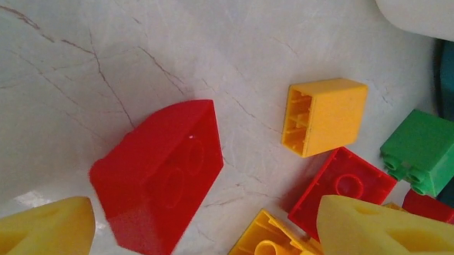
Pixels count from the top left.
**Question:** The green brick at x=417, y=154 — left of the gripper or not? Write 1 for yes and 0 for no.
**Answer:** 0

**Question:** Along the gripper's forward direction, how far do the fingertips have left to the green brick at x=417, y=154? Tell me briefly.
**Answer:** 3.3 inches forward.

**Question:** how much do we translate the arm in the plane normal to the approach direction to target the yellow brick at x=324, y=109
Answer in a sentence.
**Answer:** Jog 2.1 inches right and 0.3 inches up.

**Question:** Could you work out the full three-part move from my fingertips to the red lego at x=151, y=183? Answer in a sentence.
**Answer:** Travel 0.6 inches left, 0.6 inches up and 0.2 inches back.

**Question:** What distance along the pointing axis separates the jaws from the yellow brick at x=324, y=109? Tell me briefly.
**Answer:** 2.0 inches forward.

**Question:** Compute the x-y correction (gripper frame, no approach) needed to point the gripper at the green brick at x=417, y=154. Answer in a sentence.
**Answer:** The sideways and vertical offset from the gripper's axis to the green brick at x=417, y=154 is 5.2 inches right and 1.6 inches down.

